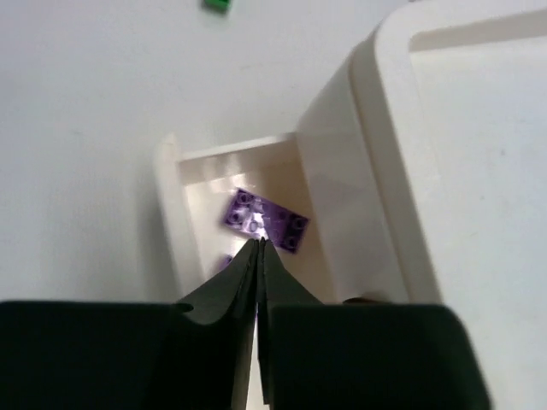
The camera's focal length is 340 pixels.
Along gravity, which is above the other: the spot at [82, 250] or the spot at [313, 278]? the spot at [313, 278]
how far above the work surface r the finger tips 8.3 inches
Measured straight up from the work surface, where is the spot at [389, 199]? 9.1 inches
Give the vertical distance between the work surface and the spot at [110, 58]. 0.0 inches
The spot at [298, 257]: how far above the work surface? 3.7 inches
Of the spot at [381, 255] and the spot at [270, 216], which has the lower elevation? the spot at [270, 216]
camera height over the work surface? 14.1 inches
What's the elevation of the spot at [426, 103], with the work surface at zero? 9.4 inches
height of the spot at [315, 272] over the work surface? 3.7 inches
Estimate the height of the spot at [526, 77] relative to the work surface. 9.4 inches
